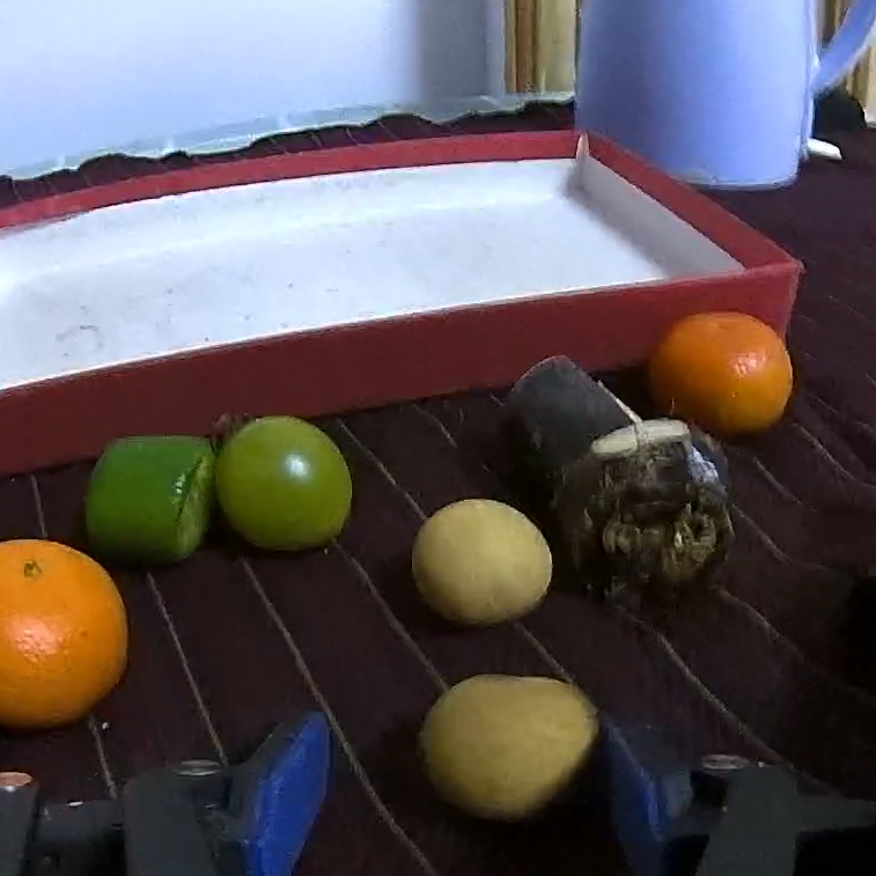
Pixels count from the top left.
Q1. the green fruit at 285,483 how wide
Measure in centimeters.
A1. Best guess: 3 cm.

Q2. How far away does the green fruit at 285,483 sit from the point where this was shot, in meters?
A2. It's roughly 0.20 m from the lens.

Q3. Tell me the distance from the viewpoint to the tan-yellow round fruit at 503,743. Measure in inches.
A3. That's 6 in.

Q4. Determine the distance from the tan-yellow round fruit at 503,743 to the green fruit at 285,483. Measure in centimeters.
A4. My estimate is 9 cm.

